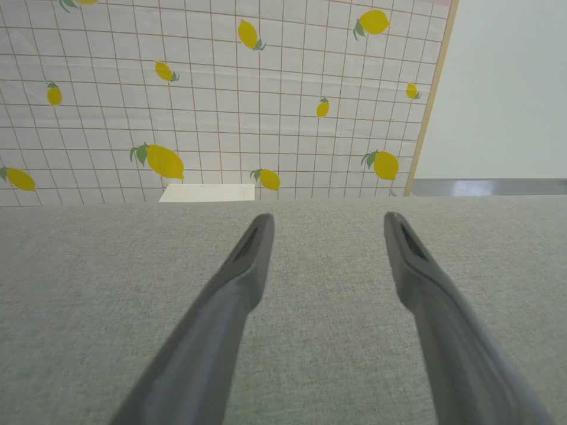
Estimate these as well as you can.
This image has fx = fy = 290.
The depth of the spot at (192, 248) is 22.0 cm.
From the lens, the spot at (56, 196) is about 77.9 cm away.
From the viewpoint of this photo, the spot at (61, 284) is 19.0 cm away.
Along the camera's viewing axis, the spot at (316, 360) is 14.0 cm out.
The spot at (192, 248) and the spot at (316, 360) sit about 12.2 cm from each other.
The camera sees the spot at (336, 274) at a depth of 19.3 cm.
